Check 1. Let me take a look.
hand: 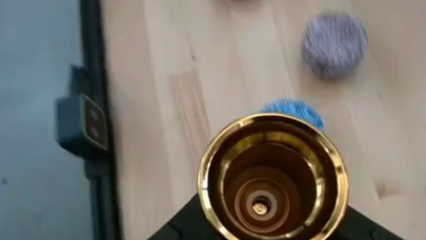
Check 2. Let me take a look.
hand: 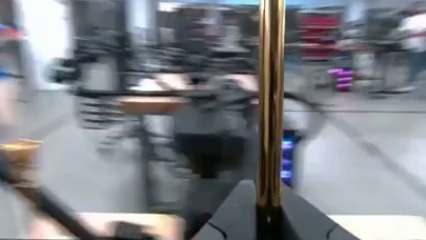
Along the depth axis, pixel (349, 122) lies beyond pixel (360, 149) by 38.1 inches.
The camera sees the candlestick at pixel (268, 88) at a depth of 3.5 inches.
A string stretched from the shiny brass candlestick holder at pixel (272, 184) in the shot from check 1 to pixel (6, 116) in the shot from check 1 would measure 57.0 inches.
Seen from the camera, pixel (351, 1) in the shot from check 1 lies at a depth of 15.4 inches.
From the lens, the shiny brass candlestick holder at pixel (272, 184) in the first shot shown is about 3.5 inches away.
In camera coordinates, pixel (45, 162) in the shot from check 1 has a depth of 47.7 inches.
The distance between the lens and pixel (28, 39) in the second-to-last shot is 57.1 inches.
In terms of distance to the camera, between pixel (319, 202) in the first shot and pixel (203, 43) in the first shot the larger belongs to pixel (203, 43) in the first shot.
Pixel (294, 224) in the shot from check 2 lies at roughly 2.9 inches from the camera.
